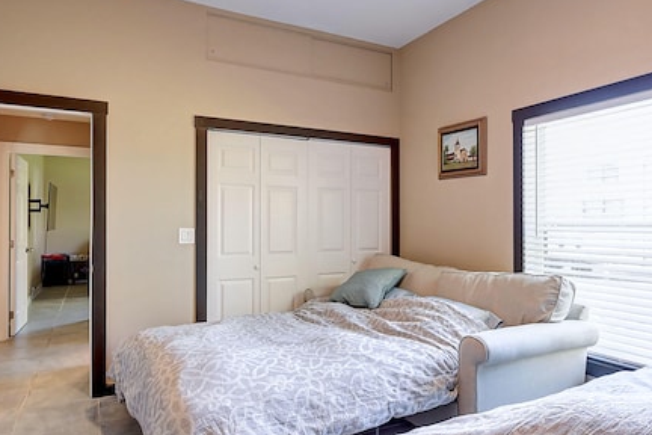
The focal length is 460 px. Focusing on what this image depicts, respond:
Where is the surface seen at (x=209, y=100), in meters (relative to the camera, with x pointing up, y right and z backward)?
(0.92, -0.91, -3.67)

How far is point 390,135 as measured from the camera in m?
4.45

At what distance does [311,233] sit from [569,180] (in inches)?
81.8

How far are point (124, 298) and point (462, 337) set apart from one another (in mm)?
2367

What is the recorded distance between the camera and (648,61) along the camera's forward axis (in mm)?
2453

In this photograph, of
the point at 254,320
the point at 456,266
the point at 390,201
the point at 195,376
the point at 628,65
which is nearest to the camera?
the point at 195,376

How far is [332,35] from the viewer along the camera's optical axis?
4132 millimetres

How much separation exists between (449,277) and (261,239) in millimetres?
1546

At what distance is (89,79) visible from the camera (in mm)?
3329

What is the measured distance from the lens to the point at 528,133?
318 cm

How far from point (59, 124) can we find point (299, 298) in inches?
131

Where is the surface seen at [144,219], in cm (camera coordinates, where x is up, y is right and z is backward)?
(-1, -133, -346)

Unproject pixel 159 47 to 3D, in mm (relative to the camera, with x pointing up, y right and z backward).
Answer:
(1282, -1251, -3524)

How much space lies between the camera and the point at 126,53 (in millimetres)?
3430

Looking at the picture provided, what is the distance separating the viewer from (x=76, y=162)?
9687 millimetres

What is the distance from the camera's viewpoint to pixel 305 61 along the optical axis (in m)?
4.04

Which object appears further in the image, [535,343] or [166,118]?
[166,118]

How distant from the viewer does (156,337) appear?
105 inches

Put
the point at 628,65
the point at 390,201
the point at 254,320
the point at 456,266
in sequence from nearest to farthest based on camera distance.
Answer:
the point at 628,65
the point at 254,320
the point at 456,266
the point at 390,201

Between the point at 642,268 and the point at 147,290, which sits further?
the point at 147,290

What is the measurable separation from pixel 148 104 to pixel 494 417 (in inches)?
126

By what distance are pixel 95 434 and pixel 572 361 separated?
109 inches

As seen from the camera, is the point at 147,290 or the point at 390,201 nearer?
the point at 147,290
